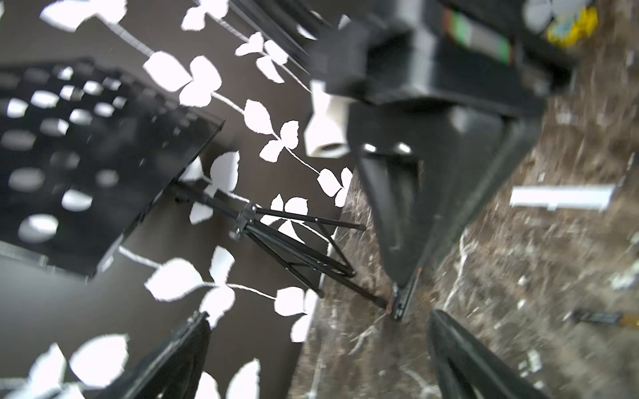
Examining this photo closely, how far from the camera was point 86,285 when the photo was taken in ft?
1.356

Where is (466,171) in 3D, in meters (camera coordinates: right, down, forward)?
(0.051, -0.007, 0.074)

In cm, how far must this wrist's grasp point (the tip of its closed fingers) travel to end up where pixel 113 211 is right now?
24.5

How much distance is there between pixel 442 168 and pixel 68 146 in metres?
0.391

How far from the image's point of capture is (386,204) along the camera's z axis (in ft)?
0.370

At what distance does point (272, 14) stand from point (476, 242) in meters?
0.773

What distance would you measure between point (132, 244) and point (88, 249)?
0.319 metres

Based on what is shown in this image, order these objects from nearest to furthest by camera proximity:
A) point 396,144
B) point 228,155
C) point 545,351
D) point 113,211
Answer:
1. point 396,144
2. point 113,211
3. point 545,351
4. point 228,155

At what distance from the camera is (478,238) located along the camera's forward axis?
1.198ft

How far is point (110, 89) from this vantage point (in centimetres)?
39.6

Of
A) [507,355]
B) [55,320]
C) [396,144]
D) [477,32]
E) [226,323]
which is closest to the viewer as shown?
[477,32]

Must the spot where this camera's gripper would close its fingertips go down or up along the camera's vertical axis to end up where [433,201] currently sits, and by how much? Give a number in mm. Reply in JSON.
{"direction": "up", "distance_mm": 48}

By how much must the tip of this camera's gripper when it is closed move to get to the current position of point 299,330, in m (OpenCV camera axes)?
(-0.040, 0.307, 0.529)

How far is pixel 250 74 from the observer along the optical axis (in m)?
0.674

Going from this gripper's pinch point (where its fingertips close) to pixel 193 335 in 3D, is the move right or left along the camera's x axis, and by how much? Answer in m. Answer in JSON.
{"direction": "left", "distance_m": 0.045}

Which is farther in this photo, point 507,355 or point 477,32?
point 507,355

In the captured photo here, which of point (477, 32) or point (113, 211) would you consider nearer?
point (477, 32)

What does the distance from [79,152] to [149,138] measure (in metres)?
0.097

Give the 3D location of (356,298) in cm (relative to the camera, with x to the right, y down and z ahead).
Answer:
(9.9, 22.7, 51.8)

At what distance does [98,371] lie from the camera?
403 millimetres

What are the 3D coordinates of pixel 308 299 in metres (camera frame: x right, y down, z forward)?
(-0.014, 0.289, 0.655)

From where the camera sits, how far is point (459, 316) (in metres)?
0.338

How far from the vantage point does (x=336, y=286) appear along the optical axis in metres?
0.594

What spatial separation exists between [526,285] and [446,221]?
32.5cm

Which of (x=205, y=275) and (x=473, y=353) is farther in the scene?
(x=205, y=275)

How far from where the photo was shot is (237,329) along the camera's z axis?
0.543 m

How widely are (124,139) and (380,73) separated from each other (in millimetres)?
395
